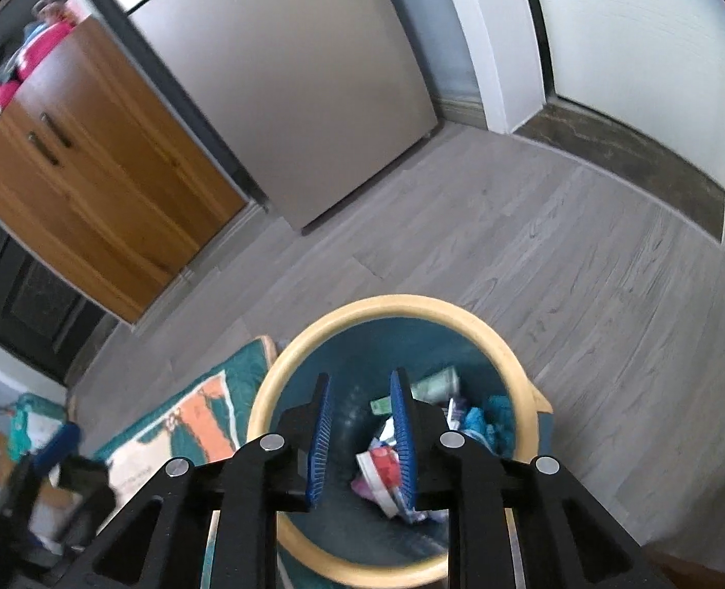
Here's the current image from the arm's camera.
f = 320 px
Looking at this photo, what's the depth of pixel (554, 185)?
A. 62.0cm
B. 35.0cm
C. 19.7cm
A

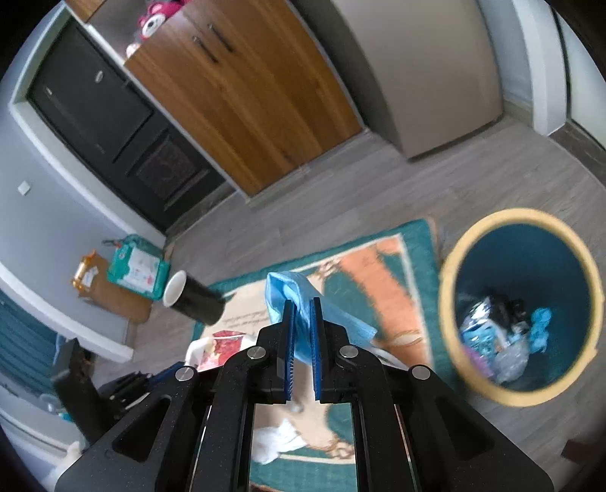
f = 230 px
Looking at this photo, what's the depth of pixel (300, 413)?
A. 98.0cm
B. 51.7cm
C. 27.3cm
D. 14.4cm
C

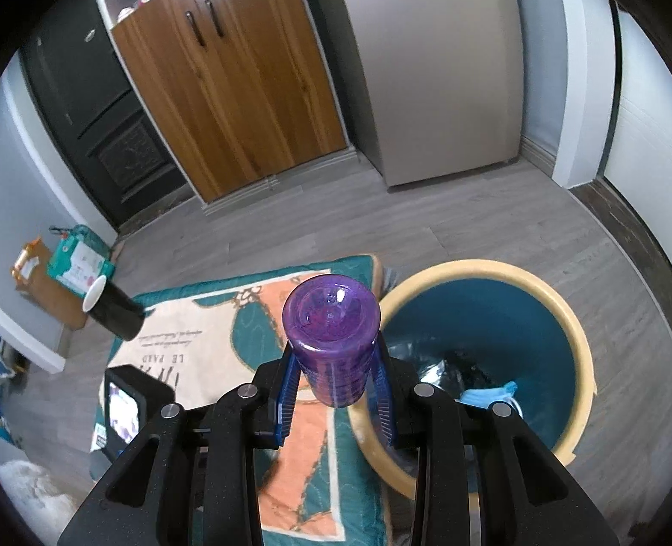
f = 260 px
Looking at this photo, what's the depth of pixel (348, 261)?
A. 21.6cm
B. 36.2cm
B

